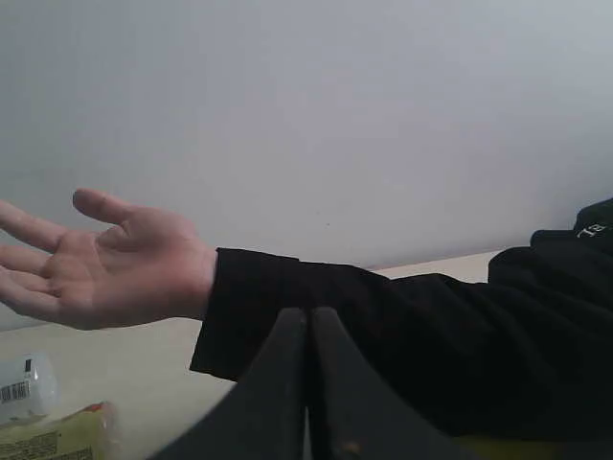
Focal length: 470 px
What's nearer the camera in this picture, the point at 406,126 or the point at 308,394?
point at 308,394

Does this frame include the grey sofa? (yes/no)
No.

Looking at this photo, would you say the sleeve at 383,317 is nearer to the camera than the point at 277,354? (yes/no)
No.

